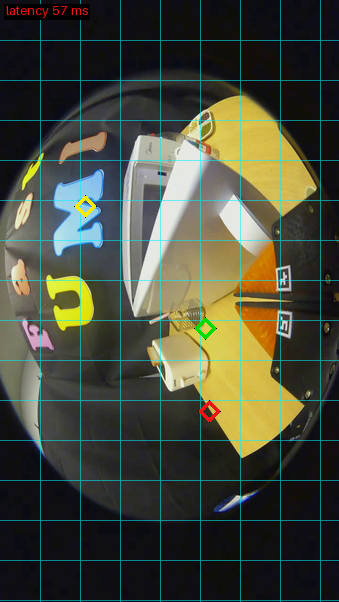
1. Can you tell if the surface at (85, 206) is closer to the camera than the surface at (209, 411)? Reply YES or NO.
YES
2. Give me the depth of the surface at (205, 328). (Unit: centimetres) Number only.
48.5
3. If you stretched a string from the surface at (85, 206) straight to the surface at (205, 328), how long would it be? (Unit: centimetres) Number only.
72.0
